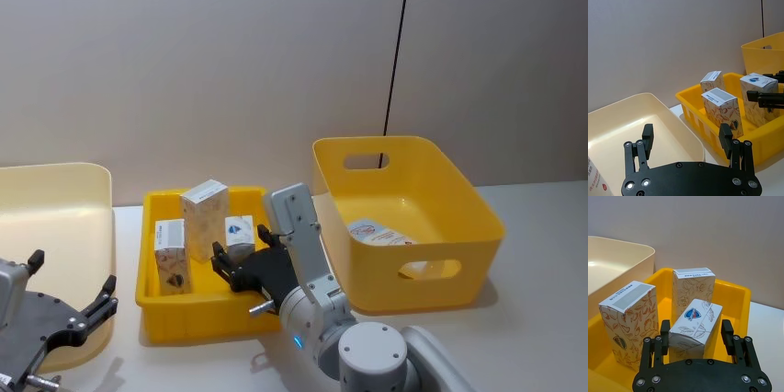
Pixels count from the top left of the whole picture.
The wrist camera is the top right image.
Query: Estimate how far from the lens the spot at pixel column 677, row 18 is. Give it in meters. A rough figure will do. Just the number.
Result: 0.44
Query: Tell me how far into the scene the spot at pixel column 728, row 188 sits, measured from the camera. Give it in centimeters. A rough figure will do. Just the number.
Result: 11
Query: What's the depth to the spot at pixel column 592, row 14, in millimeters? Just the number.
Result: 363
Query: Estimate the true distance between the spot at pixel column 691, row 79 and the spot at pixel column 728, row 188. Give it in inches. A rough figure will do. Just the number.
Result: 17
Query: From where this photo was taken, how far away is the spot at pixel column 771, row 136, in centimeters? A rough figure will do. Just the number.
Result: 24
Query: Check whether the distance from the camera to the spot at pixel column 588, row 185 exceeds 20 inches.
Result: no
